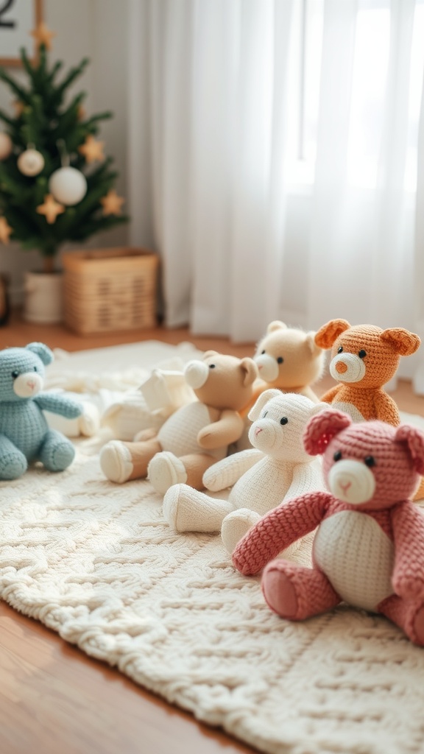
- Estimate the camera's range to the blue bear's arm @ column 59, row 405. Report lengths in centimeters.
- 202 centimeters
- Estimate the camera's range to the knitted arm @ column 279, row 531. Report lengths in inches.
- 64 inches
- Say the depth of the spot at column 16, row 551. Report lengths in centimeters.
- 174 centimeters
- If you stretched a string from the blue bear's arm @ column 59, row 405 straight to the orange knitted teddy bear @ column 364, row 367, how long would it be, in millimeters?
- 494 millimeters
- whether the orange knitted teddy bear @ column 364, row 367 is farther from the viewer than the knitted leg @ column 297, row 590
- yes
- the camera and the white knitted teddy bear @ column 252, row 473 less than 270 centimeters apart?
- yes
